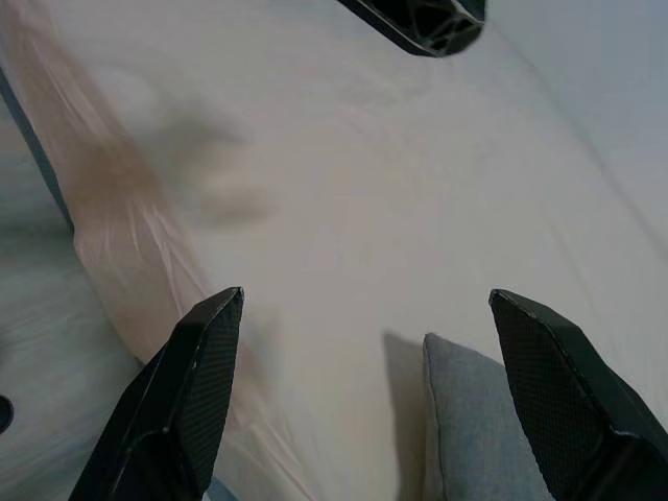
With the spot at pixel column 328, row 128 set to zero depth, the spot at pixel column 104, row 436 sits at -38.2 cm.
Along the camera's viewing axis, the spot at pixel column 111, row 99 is 37.2 cm out.
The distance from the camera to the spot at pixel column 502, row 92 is 73.7 cm.
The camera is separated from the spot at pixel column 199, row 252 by 32.3 cm.
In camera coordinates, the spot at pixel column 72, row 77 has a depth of 38.6 cm.
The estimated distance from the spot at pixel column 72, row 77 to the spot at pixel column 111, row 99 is 5.1 cm.
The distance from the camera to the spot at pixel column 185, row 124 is 37.7 cm.
